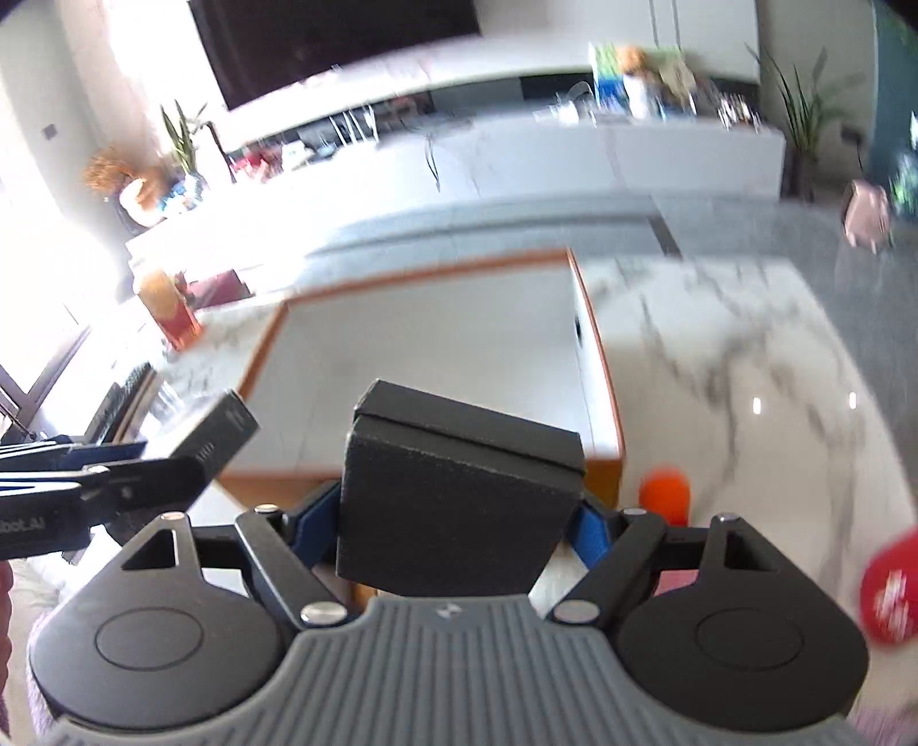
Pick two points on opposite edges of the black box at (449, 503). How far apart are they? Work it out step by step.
Actual size ≈ 6.3 cm
Edges: (343, 475), (566, 535)
Size in the image = √((566 - 343)² + (535 - 475)²) = 231 px
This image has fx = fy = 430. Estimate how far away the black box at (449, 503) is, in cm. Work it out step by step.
Depth = focal length × actual size / size in the image = 430 × 6.3 / 231 = 11.7 cm
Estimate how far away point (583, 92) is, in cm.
144.9
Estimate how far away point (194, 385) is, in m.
0.581
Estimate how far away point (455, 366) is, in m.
0.464
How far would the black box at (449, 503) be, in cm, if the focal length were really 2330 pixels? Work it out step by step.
Depth = focal length × actual size / size in the image = 2330 × 6.3 / 231 = 63.5 cm
